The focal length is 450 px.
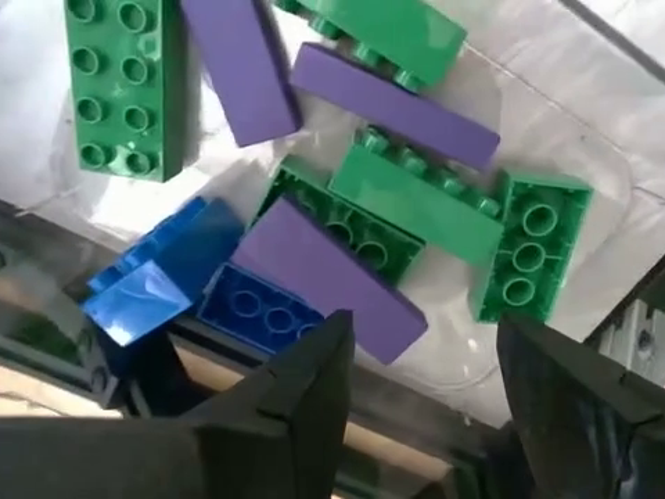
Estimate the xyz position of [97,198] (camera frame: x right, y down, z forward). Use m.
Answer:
(-0.103, -0.022, 0.207)

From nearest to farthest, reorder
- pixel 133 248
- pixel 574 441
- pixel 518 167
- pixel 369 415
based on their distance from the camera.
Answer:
pixel 574 441 → pixel 133 248 → pixel 518 167 → pixel 369 415

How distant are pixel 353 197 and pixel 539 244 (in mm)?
76

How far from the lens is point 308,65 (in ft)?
0.487

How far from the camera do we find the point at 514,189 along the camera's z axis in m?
0.167

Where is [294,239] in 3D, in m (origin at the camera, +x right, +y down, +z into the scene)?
(-0.014, -0.004, 0.167)

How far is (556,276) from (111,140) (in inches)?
7.04

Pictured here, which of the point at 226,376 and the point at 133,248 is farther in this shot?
the point at 226,376

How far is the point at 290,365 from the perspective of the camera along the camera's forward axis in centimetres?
7.6

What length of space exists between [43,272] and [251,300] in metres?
0.083

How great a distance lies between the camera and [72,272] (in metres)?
0.197

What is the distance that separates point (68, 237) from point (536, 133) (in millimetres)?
210

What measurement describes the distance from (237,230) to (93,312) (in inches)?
2.55

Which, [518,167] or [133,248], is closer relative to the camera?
[133,248]

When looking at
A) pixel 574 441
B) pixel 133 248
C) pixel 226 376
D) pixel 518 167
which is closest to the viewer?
pixel 574 441

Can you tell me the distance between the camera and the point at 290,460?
0.206 feet

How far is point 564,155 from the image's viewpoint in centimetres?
18.1

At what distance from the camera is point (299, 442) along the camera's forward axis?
67 mm

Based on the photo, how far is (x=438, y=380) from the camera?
9.34 inches

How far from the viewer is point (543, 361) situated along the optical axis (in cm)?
7.6

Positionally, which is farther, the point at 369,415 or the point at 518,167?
the point at 369,415

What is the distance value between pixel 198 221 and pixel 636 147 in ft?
0.596

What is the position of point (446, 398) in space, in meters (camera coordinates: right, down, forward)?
(0.063, 0.082, 0.242)
